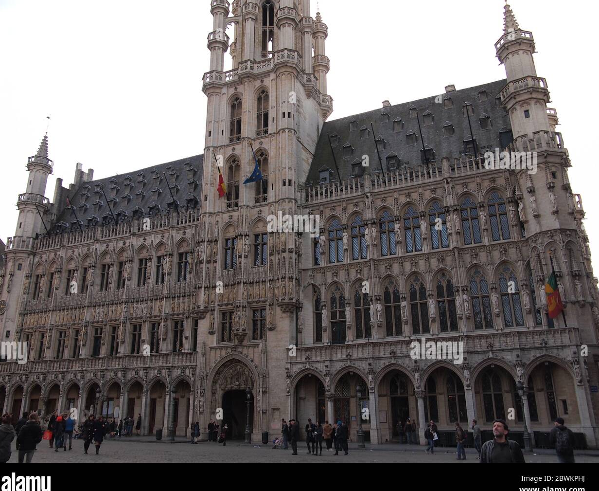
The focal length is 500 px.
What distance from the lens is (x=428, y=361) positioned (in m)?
32.0

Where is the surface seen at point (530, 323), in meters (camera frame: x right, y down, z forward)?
(14.37, 4.85, 31.11)

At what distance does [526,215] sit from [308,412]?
20098 mm

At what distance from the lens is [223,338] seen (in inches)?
1519

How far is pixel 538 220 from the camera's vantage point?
3175 cm

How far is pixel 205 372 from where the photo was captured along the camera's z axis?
37.4 metres

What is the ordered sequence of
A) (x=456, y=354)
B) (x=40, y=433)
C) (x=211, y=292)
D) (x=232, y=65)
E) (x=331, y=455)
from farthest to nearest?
(x=232, y=65), (x=211, y=292), (x=456, y=354), (x=331, y=455), (x=40, y=433)

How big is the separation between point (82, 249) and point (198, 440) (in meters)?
24.7

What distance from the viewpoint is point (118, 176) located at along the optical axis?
58668 millimetres

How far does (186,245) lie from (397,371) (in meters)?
21.8

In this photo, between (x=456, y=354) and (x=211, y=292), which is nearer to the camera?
(x=456, y=354)

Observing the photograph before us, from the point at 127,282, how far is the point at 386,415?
86.6ft

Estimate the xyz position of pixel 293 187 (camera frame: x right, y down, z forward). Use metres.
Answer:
(-0.49, -4.68, 39.89)

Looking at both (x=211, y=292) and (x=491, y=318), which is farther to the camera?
(x=211, y=292)

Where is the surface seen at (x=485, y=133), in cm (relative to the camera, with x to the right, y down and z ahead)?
(1433, -860, 3841)

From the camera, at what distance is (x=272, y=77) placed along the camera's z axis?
144 ft

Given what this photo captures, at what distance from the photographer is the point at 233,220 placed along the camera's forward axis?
134 ft

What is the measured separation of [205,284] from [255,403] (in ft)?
33.0

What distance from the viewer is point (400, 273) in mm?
35619

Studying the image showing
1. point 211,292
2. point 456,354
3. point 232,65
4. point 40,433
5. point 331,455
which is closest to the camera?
point 40,433

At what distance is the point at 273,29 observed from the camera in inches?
1917

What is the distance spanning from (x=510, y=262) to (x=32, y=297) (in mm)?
45282

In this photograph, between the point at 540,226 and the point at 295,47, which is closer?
the point at 540,226
